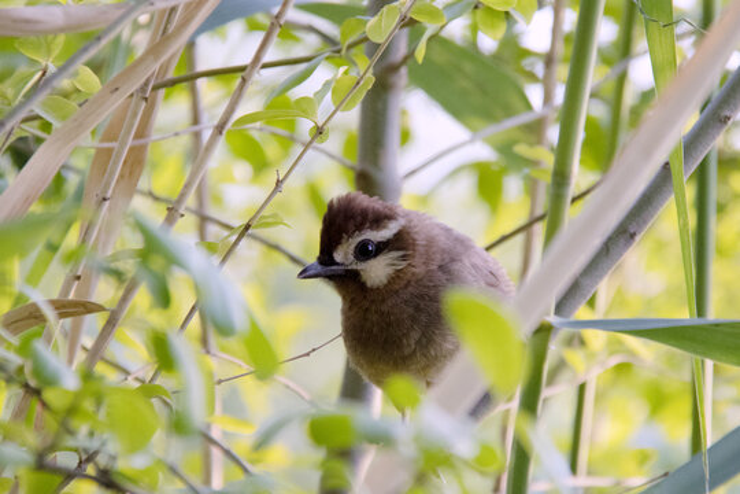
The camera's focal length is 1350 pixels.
**Question:** Figure out whether point (166,244) or point (351,255) is nearer the camera.
**Answer:** point (166,244)

**Question:** distance the small brown bird seen at (396,283) and point (452,72)
In centimeters, please.
**Answer:** ~9.5 centimetres

**Question:** Find the distance between point (413,257) and the camera. In centimeters, please.
**Answer:** ~59.4 centimetres

**Question:** Is the small brown bird less than 30 centimetres away from where the picture was taken? (yes/no)
**Answer:** no

**Question:** Range to point (452,72)? In centimeters, please.
**Answer:** ~58.7 centimetres

